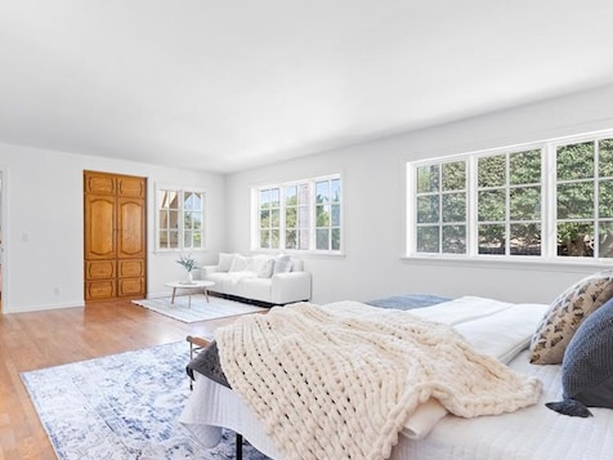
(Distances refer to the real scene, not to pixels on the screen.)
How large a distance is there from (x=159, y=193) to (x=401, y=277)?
15.3ft

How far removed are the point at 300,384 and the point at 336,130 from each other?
13.3 feet

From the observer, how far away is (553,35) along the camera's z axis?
275 centimetres

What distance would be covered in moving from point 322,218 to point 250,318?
4.56 meters

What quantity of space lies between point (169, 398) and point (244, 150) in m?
4.11

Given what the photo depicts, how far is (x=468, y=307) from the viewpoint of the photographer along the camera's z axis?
2561 millimetres

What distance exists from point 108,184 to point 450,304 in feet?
19.4

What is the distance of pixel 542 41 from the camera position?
9.29 feet

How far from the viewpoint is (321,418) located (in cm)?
118

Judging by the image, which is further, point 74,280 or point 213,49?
point 74,280

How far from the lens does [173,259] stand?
7170 millimetres

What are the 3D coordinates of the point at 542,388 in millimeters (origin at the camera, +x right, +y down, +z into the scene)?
(753, 511, 1297)

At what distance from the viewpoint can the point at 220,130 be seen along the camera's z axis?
4.75 metres

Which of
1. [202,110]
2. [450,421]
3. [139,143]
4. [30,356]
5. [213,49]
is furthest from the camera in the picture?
[139,143]

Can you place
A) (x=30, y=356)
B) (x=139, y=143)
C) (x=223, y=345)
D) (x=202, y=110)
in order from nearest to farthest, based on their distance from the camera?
(x=223, y=345)
(x=30, y=356)
(x=202, y=110)
(x=139, y=143)

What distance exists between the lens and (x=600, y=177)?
3.88 m

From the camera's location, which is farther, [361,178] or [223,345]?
[361,178]

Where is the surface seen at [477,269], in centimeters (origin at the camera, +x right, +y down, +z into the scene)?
(190, 45, 448)

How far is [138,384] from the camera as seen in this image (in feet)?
8.81

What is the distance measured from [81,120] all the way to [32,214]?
2203 millimetres

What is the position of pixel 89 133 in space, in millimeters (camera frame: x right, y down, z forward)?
(-2843, -1265, 4711)

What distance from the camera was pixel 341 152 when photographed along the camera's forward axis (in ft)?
19.2

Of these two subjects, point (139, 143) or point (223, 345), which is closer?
point (223, 345)
